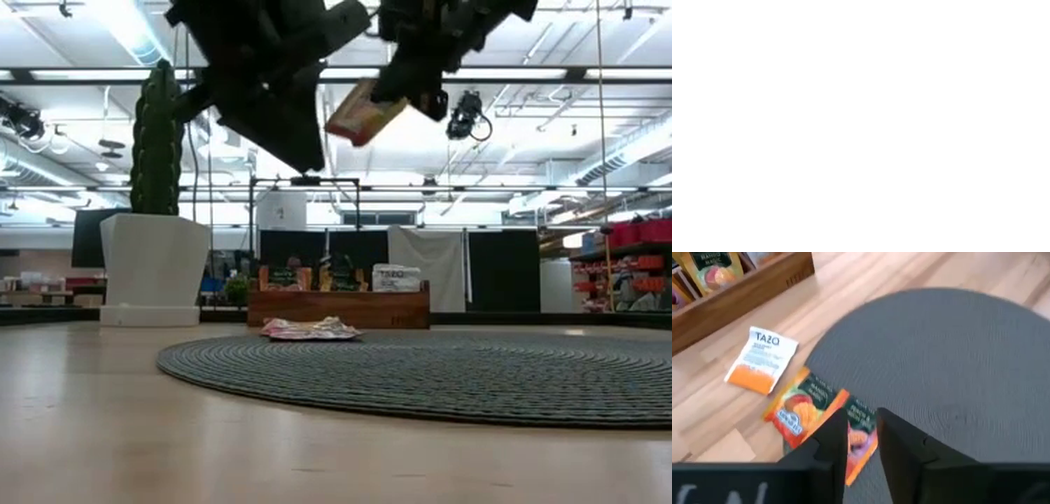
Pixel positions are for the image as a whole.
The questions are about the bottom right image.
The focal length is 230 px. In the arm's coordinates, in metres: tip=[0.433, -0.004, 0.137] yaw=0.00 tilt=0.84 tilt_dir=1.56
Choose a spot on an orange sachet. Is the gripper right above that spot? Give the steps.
Orange sachet: at (804, 406)
Spot straight below the gripper: (850, 462)
Error right in the picture ≈ -0.050 m
Error up in the picture ≈ 0.058 m
Picture right, in the arm's axes = (cos(yaw), sin(yaw)) = (cos(0.00), sin(0.00)) = (1.000, 0.000)
Picture up, in the arm's axes = (-sin(yaw), cos(yaw)) = (0.000, 1.000)
Move = error right * picture right + error up * picture up = -0.050 * (1.000, 0.000) + 0.058 * (0.000, 1.000) = (-0.050, 0.058) m
New position = tip + move = (0.433, -0.004) + (-0.050, 0.058) = (0.383, 0.054) m
Distance to move = sqrt((-0.050)^2 + 0.058^2) = 0.077 m
Lined up (within 0.02 m)? 0.077 >= 0.02, so no
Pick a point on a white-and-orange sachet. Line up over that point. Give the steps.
White-and-orange sachet: at (760, 359)
Spot straight below the gripper: (850, 462)
Error right in the picture ≈ -0.110 m
Error up in the picture ≈ 0.119 m
Picture right, in the arm's axes = (cos(yaw), sin(yaw)) = (cos(0.00), sin(0.00)) = (1.000, 0.000)
Picture up, in the arm's axes = (-sin(yaw), cos(yaw)) = (0.000, 1.000)
Move = error right * picture right + error up * picture up = -0.110 * (1.000, 0.000) + 0.119 * (0.000, 1.000) = (-0.110, 0.119) m
New position = tip + move = (0.433, -0.004) + (-0.110, 0.119) = (0.323, 0.115) m
Distance to move = sqrt((-0.110)^2 + 0.119^2) = 0.162 m
Lined up before the move (within 0.02 m)? 0.162 >= 0.02, so no
